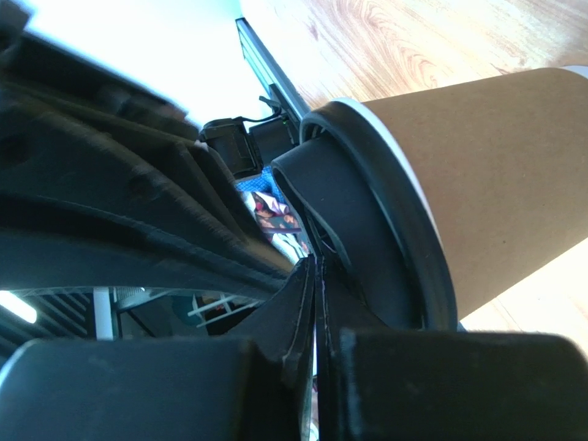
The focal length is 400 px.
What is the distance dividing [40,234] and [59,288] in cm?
2.1

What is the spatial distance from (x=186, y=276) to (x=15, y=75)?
0.075m

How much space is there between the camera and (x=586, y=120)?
4.75 inches

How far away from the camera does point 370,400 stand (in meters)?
0.030

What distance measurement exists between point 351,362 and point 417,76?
0.791 ft

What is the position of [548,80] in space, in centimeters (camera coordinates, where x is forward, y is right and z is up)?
(12.9, 8.7, 4.8)

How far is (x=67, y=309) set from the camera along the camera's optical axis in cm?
428.2

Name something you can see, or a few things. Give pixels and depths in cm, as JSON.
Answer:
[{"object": "coffee cup", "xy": [518, 174], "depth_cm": 10.9}]

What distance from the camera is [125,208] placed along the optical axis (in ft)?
0.378

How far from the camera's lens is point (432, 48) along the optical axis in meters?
0.214

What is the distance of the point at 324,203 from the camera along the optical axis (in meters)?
0.106

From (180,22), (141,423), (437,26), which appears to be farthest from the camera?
(180,22)

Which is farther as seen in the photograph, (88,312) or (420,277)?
(88,312)

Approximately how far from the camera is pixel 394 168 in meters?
0.100

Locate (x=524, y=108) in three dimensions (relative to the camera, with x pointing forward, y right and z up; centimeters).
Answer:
(11.9, 7.3, 3.5)

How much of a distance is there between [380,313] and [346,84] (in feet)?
0.951

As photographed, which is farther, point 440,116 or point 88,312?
point 88,312

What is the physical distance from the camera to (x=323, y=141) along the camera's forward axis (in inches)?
4.45
